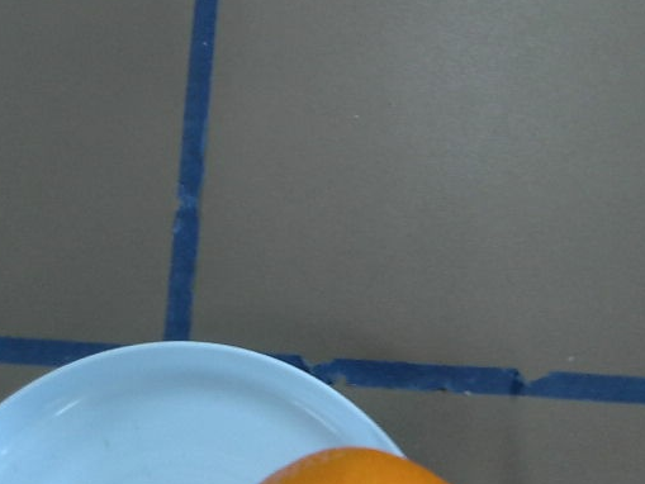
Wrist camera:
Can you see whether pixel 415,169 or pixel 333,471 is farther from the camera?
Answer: pixel 415,169
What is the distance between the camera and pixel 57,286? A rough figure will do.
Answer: 9 inches
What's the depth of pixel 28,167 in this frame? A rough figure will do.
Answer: 9 inches
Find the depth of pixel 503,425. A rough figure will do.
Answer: 9 inches
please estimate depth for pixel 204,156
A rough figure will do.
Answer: 9 inches
